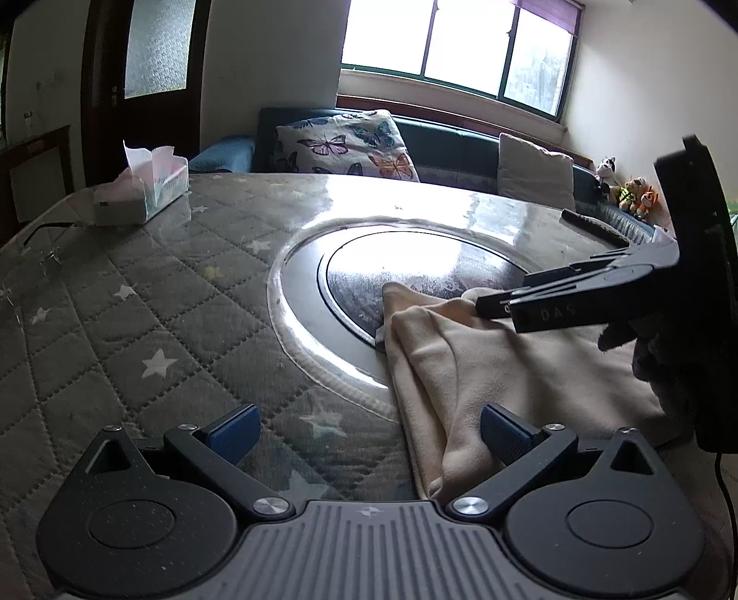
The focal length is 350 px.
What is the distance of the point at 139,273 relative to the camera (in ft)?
0.80

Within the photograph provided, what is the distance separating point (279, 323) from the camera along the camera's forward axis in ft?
0.74

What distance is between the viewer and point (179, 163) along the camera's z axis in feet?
1.20

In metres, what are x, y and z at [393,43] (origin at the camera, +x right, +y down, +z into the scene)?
(0.169, -2.115, 1.932)

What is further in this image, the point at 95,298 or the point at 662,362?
the point at 95,298

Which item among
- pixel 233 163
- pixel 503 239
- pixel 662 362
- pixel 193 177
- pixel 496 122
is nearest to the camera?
pixel 662 362

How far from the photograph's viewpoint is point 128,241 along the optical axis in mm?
286

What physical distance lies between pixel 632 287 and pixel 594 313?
0.03 metres

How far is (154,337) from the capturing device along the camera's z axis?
7.58 inches

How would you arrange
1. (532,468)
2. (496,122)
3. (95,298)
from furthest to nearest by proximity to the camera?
(496,122) > (95,298) > (532,468)

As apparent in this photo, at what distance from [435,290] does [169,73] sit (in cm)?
237.6

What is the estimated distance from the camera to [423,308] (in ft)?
0.75

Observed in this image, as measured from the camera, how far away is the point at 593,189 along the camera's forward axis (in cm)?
192.1

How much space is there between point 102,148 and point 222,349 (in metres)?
2.40

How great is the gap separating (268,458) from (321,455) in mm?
25

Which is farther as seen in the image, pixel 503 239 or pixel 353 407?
pixel 503 239

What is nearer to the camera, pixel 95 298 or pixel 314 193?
pixel 95 298

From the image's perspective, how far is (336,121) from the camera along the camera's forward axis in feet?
4.70

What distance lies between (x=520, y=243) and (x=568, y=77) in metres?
3.15

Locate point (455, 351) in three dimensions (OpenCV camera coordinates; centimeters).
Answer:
(4.8, 1.6, 19.4)

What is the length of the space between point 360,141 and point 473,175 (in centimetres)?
75.7

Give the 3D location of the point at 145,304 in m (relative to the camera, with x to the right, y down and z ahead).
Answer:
(-0.168, -0.015, 0.216)

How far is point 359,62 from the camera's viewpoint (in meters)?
2.00
